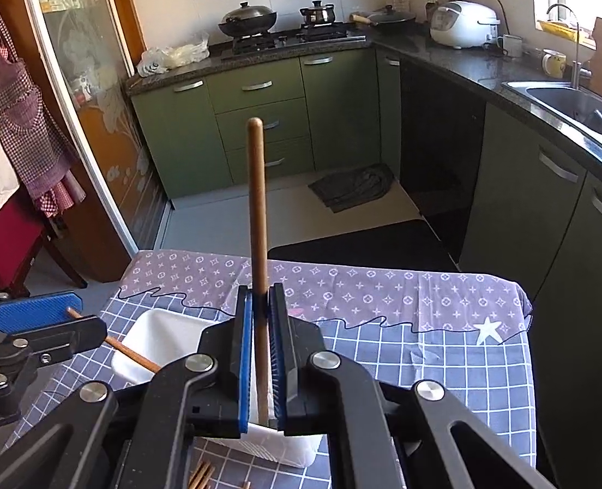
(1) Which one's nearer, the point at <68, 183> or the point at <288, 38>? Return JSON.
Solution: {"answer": "point at <68, 183>"}
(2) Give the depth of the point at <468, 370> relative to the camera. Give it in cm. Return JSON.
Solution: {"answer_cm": 32.6}
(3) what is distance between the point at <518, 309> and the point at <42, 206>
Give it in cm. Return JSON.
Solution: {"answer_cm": 150.8}
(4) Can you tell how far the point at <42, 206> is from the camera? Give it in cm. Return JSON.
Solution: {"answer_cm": 105.6}
